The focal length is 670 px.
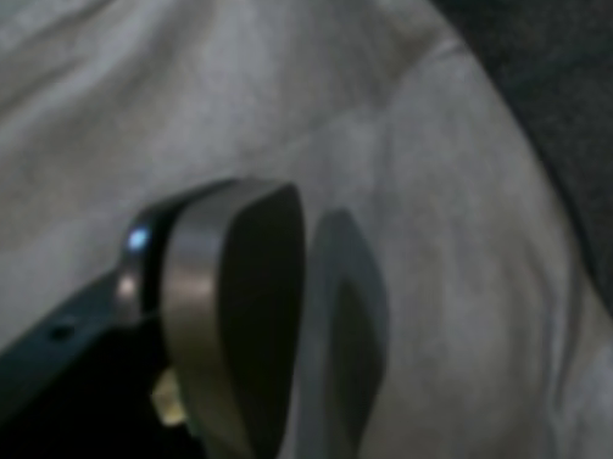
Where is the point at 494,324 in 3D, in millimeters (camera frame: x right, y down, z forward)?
(29, 15, 101)

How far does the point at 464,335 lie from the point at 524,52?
2.22 inches

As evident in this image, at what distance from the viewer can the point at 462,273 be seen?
0.344 ft

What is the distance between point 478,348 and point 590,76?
56 mm

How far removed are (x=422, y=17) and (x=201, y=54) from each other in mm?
47

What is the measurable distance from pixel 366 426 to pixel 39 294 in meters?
0.067

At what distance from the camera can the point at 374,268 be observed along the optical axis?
0.112m

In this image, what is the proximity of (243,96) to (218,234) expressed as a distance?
59 millimetres

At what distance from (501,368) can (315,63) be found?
0.066 metres

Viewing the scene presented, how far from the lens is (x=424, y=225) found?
109mm

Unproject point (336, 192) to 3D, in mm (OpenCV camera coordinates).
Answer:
(6, -6, 116)

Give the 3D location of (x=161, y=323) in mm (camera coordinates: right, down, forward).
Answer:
(-16, 11, 81)

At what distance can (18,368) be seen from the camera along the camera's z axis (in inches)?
2.89

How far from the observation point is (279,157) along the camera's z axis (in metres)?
0.123

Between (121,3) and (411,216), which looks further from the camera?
(121,3)

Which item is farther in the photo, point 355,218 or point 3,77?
point 3,77

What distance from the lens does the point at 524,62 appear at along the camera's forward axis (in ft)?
0.401

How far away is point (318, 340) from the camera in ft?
0.373

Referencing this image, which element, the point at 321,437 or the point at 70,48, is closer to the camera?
the point at 321,437

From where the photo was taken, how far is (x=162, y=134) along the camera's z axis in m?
0.139

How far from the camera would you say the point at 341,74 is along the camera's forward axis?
0.124 metres
